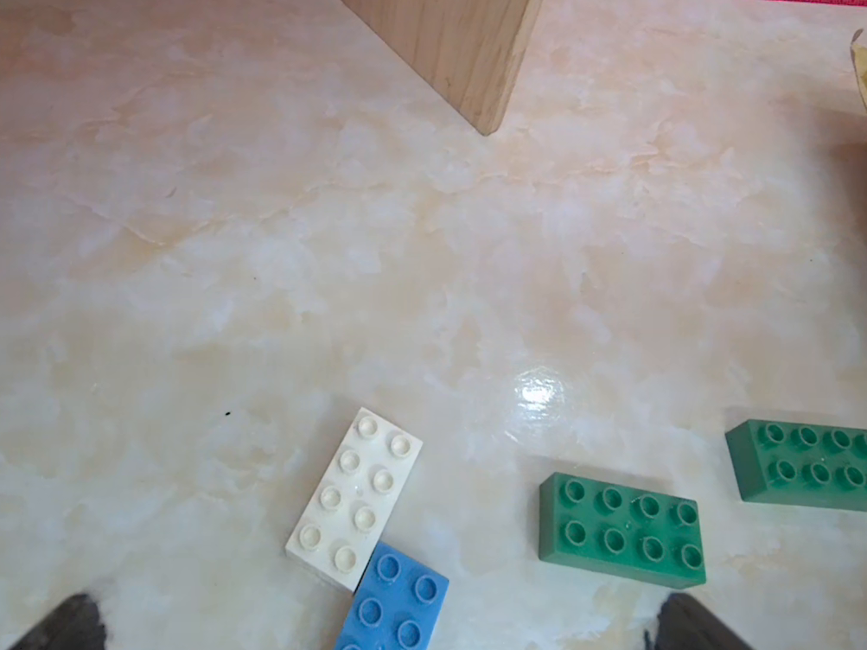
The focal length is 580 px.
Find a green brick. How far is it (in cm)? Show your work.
Position in the image: (609, 527)
Endpoints: (539, 514), (701, 547)
Apparent size = √((701 − 539)² + (547 − 514)²) = 165 px
True size ≈ 6.5 cm
Distance from the camera = focal length × true size / apparent size = 580 × 6.5 / 165 = 22.8 cm
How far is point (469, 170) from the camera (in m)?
0.366
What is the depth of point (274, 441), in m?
0.269
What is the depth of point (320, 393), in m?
0.282
